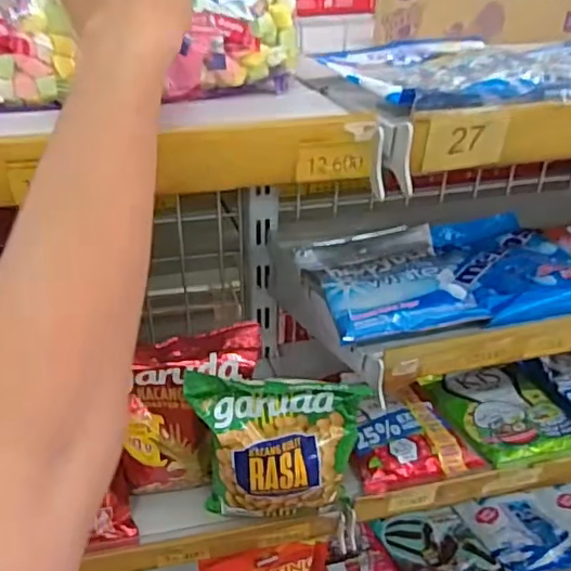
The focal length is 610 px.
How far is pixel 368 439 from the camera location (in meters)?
0.644

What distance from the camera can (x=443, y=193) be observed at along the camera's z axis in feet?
2.808

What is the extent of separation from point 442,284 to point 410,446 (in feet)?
0.600

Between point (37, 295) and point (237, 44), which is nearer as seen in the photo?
point (37, 295)

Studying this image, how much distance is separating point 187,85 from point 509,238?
1.221ft

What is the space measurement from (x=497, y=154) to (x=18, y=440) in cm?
36.7

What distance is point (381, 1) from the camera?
727mm

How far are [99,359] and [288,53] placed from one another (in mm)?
338

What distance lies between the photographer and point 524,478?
631mm

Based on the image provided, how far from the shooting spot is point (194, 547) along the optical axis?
1.792 feet

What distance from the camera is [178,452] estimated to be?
21.41 inches

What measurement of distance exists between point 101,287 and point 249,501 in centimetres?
33.4

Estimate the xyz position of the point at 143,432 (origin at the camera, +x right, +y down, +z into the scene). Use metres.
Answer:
(-0.128, 0.134, 0.529)

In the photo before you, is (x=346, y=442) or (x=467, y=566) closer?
(x=346, y=442)

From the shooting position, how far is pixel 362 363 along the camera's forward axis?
527mm

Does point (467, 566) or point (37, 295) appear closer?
point (37, 295)

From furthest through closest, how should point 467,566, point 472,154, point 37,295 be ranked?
point 467,566 → point 472,154 → point 37,295

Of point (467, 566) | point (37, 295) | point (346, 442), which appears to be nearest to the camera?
point (37, 295)

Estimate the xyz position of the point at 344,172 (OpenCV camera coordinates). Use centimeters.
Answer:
(3.7, -6.8, 42.8)

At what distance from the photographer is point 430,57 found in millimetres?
546

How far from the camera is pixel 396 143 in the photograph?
0.437 metres

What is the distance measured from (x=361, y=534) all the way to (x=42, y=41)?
2.275ft

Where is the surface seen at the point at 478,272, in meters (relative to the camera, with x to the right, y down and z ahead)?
(0.183, -0.006, 0.607)
